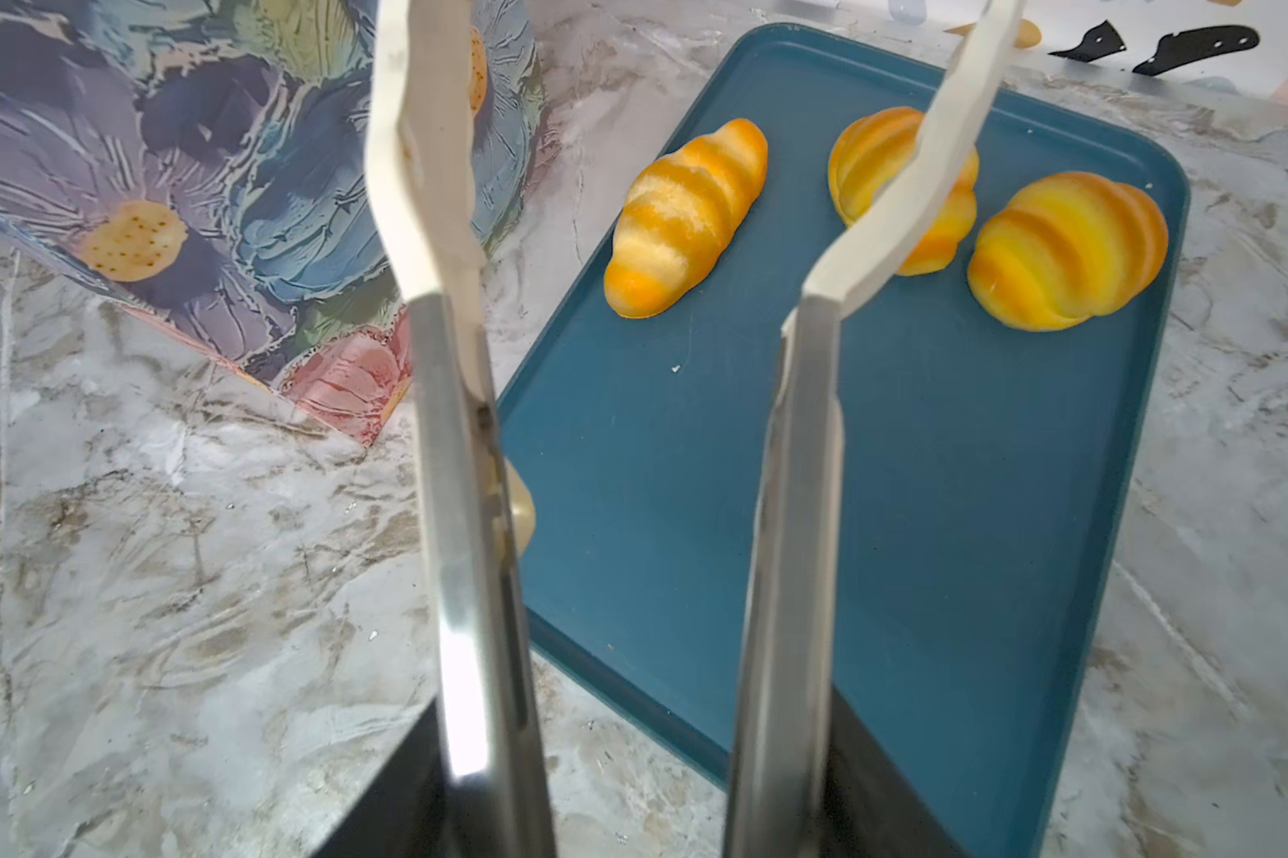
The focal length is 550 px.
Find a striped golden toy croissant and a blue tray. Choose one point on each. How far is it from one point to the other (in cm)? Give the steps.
Striped golden toy croissant: at (689, 199), depth ≈ 28.7 cm
Blue tray: at (991, 418), depth ≈ 26.5 cm
Offset in the image plane ≈ 17.6 cm
Depth offset = 28.7 − 26.5 = 2.2 cm
Distance = √(offset in the image plane² + depth offset²) = √(17.6² + 2.2²) = 17.7 cm
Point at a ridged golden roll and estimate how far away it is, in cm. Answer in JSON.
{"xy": [1068, 254], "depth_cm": 25.0}
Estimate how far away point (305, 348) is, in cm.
22.0
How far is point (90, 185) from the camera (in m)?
0.14
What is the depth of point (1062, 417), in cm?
26.3
